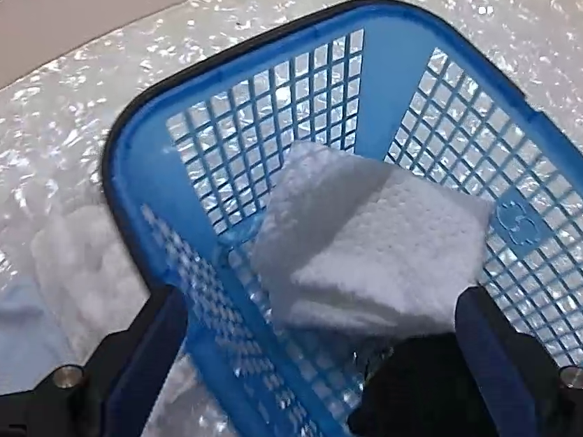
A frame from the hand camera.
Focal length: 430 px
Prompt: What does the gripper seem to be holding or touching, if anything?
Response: Possibly a dark, black item

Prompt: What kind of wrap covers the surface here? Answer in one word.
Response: Bubble

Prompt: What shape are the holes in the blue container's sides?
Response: Small squares or diamonds

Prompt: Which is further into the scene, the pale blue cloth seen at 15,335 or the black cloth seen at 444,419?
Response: The pale blue cloth.

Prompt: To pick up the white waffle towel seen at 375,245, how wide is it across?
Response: Approximately 119 millimetres.

